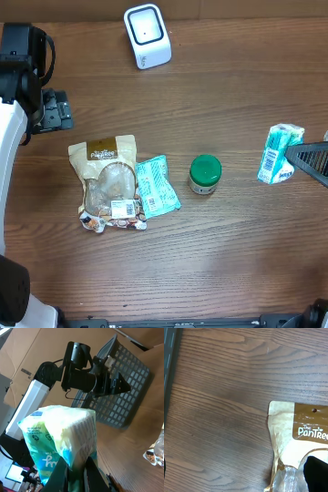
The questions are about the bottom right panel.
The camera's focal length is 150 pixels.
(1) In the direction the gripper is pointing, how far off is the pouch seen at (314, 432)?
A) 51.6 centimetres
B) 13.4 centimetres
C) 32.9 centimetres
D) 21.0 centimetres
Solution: B)
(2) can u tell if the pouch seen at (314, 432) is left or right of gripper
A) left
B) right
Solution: B)
